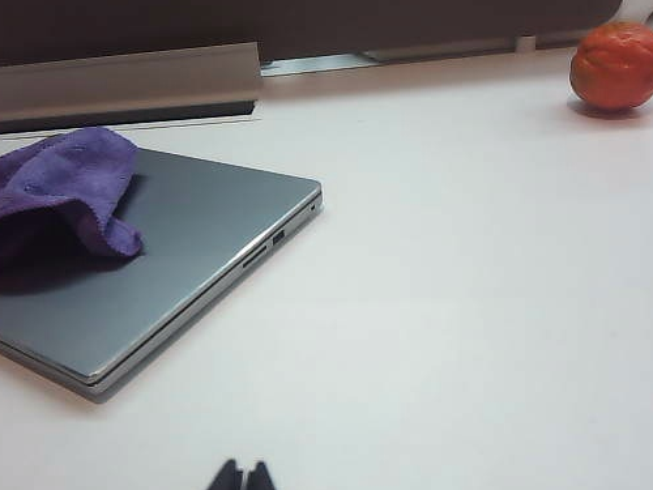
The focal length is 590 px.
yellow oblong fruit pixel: not in frame
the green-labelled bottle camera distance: green-labelled bottle not visible
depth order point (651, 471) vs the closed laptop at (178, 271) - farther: the closed laptop at (178, 271)
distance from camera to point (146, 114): 69.4cm
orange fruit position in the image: (617, 65)
